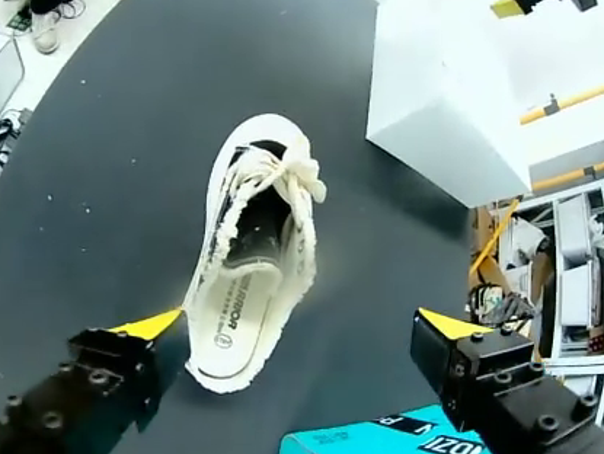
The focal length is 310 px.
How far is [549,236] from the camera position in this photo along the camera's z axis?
183.4 centimetres

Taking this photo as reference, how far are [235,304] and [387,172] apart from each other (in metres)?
0.291

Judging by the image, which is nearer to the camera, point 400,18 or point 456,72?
point 456,72

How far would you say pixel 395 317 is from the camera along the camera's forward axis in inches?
15.45

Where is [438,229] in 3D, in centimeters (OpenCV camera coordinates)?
(22.8, 0.6, 47.6)

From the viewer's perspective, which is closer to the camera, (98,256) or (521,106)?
(98,256)

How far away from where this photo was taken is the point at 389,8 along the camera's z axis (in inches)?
18.79

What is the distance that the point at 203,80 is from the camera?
30.1 cm

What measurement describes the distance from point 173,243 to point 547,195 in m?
2.443

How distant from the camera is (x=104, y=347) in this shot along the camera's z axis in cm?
7.1

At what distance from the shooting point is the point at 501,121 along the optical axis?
0.407 m

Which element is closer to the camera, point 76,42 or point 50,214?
point 50,214

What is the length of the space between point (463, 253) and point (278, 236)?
41.4cm

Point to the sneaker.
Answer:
(251,271)

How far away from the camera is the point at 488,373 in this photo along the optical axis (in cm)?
6.2

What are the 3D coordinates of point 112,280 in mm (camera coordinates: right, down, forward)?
(-165, 49, 229)

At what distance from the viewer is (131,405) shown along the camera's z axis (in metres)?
0.065

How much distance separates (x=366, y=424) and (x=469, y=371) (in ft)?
1.126
